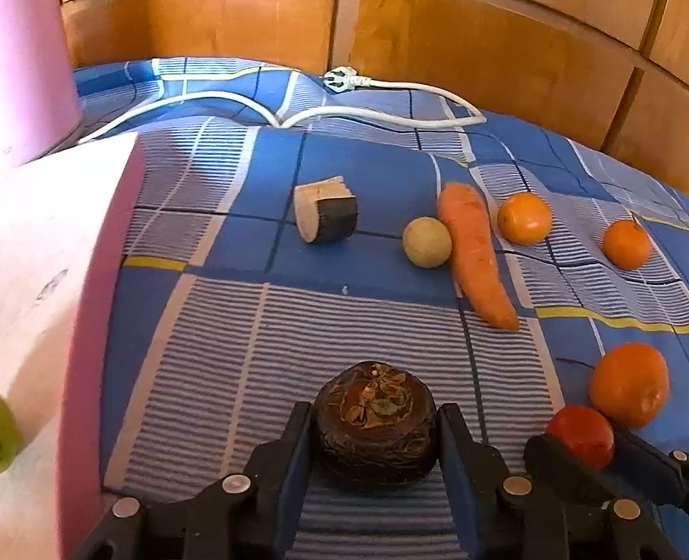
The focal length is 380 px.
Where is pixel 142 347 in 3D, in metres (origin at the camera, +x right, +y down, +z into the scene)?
(-0.084, 0.026, 0.137)

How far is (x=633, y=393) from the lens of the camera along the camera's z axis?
11.4 cm

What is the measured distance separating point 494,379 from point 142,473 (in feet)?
0.47

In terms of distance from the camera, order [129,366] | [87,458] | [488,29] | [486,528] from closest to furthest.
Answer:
[486,528] < [87,458] < [129,366] < [488,29]

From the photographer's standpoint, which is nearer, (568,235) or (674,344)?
(674,344)

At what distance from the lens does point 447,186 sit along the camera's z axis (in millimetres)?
217

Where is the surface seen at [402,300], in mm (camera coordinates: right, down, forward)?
(27, 10, 177)

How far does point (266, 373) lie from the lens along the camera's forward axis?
0.14 metres

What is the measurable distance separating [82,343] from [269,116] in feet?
0.89

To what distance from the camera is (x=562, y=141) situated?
0.38 m

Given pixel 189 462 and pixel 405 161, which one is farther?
pixel 405 161

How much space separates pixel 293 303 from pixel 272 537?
0.366 feet

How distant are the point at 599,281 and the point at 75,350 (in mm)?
280

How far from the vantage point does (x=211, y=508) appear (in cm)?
6.6

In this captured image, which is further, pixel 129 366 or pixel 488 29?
pixel 488 29

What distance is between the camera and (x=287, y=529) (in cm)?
7.0

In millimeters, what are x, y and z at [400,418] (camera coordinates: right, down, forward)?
(16, 40, 103)

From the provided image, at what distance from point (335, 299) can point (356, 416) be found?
7.5cm

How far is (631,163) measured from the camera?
0.43m

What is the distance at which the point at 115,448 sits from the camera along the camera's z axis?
0.342 ft

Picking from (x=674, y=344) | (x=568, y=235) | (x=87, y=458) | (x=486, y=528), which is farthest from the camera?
(x=568, y=235)

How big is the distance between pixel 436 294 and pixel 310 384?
81 mm

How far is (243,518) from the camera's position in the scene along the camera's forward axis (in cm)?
6.7
